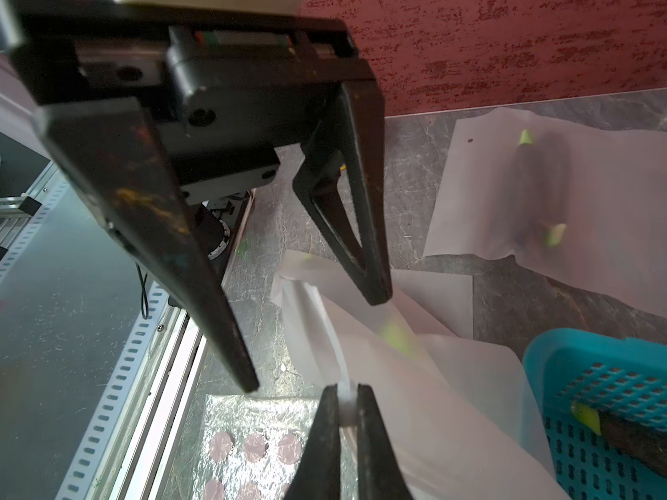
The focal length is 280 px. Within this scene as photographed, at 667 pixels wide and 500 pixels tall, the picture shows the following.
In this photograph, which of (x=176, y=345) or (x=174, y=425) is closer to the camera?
(x=174, y=425)

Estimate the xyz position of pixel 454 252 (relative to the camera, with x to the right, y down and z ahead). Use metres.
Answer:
(0.154, 0.002, 0.348)

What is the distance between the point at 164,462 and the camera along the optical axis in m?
0.336

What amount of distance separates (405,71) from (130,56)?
1.702 feet

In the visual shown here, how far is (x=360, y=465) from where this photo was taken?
6.9 centimetres

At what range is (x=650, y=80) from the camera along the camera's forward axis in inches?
17.13

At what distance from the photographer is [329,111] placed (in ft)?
0.369

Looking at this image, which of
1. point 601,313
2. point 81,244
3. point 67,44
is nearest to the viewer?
point 67,44

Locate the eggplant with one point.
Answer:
[396,335]

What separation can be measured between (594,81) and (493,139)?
25.3 cm

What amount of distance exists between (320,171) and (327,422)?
94 millimetres

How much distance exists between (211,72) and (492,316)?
0.339 m

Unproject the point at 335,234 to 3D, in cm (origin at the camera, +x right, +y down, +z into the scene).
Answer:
(0.2, -0.7, 13.7)

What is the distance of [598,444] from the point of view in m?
0.240

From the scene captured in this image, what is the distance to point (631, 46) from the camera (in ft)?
1.316

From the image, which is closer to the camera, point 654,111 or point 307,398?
point 307,398

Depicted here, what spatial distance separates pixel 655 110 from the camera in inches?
14.70

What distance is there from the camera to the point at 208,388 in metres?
0.362
